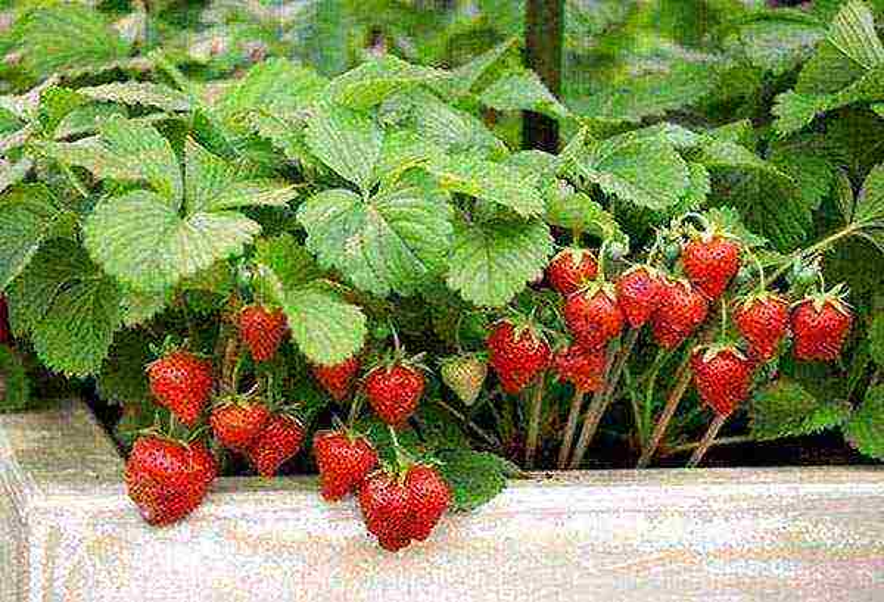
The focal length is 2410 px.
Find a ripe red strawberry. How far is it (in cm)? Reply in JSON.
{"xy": [168, 477], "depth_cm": 104.0}
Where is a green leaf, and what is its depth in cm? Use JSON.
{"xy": [161, 240], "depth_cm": 99.3}
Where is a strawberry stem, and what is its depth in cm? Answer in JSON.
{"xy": [534, 423], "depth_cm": 114.7}
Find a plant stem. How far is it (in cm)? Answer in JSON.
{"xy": [594, 412], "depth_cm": 114.9}
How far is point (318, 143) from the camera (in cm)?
106.1
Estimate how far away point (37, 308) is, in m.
1.106
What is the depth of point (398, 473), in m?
1.039
